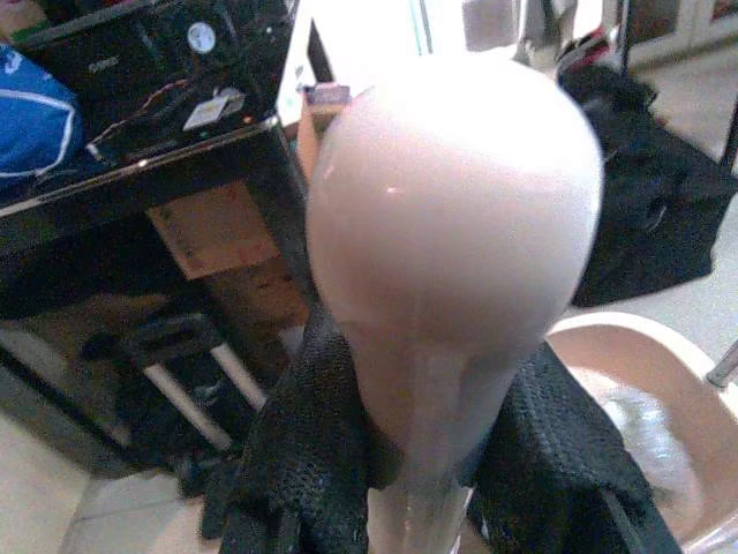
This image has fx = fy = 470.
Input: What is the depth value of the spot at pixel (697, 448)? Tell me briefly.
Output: The camera is 402 mm from the spot at pixel (697, 448).
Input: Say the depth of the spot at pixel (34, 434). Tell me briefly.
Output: I'd say 910 mm.
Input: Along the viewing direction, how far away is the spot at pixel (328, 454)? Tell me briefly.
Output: Roughly 59 mm from the viewpoint.
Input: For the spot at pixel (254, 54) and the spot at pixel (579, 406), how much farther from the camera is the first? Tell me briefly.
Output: Estimated 686 mm.
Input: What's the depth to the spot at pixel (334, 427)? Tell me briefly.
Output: Around 62 mm.
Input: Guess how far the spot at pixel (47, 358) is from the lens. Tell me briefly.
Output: Close to 907 mm.
